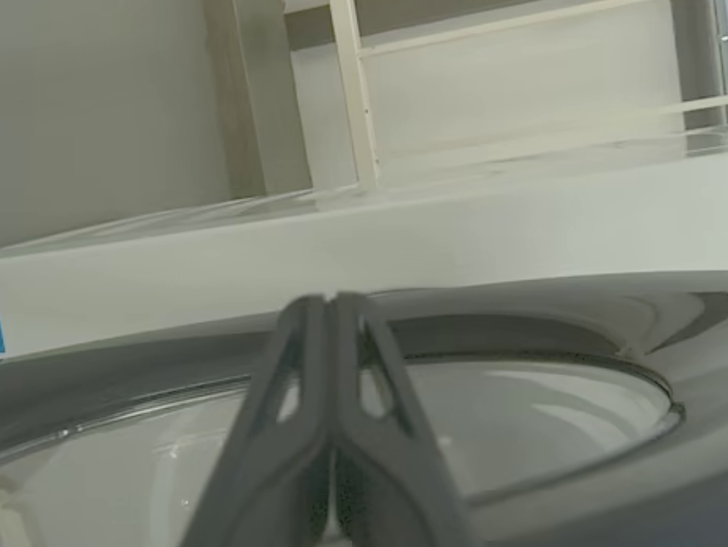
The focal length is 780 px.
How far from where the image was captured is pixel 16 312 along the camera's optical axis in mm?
603

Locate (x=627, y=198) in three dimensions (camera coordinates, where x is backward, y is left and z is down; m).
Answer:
(-0.458, -0.156, -0.044)

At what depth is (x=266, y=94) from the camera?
1.208 meters

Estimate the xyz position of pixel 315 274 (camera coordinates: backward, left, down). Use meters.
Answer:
(-0.522, 0.033, 0.000)

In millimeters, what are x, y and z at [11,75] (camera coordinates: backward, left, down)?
(-787, 372, -208)

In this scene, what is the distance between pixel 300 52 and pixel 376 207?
813mm

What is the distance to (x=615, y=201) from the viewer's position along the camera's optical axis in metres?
0.460

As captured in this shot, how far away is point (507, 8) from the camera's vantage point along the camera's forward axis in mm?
1127

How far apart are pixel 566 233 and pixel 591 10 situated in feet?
2.414

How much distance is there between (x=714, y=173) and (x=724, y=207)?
21mm

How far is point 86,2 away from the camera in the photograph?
0.920 m

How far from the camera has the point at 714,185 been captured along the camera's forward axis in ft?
1.454

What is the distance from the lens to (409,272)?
1.648 feet

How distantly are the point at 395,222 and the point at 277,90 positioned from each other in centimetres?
79.6

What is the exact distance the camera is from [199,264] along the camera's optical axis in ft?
1.803

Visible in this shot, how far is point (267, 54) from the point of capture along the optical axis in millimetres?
1209
